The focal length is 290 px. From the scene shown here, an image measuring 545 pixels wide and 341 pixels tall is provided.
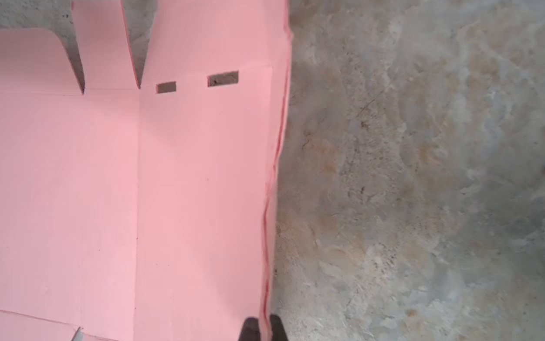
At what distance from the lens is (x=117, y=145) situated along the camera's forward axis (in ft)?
0.560

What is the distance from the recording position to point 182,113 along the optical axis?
14.0cm

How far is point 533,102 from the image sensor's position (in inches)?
6.06

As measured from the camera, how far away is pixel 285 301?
171 millimetres

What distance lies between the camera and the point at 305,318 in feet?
0.556

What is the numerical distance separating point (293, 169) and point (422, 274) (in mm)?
85

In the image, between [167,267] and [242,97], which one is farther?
[167,267]

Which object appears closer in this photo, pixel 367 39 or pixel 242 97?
pixel 242 97

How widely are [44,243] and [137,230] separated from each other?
0.221 feet

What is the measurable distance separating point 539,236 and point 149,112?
21.1 cm

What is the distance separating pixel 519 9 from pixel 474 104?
0.158 feet

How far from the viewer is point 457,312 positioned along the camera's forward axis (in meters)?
0.160

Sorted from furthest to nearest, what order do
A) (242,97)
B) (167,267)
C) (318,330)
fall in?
(318,330) → (167,267) → (242,97)

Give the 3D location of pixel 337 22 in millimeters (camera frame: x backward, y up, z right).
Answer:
(-165, 77, 35)

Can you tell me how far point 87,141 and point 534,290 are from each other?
10.05 inches

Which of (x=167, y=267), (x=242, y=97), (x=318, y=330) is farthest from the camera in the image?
(x=318, y=330)

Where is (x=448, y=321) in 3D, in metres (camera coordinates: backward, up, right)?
(-0.160, -0.073, 0.091)

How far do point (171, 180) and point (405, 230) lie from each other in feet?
0.412

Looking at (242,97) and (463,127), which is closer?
(242,97)

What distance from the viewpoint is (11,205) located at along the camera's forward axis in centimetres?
18.1

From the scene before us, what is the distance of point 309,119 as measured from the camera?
16.8cm

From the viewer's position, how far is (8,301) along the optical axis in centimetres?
18.5

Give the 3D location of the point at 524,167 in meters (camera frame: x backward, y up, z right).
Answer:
(-0.155, 0.002, 0.125)
